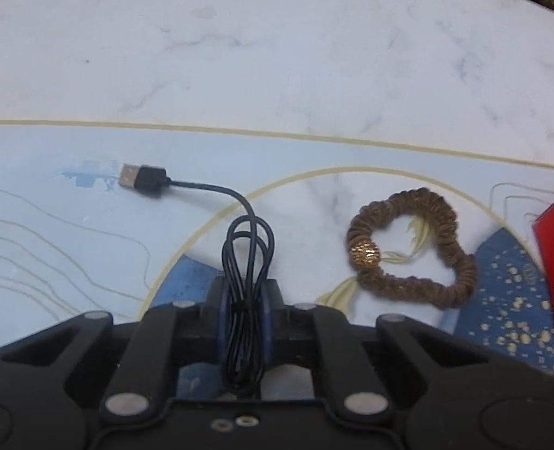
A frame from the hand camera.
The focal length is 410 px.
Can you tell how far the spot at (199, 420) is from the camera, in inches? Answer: around 2 in
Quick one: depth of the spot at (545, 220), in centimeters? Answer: around 20 cm
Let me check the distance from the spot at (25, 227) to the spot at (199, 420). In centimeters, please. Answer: around 18 cm
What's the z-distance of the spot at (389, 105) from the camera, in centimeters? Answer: around 25 cm
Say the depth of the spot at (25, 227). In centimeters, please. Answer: around 19 cm
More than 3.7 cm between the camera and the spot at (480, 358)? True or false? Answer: true
